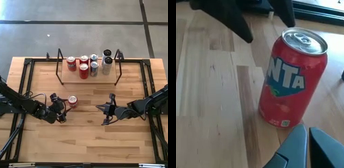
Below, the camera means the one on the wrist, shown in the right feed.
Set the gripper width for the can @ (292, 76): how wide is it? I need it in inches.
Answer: 2.5 in wide.
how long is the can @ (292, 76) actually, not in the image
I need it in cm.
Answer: 13.2 cm, roughly.
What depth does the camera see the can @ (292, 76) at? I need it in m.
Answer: 0.249 m from the camera.
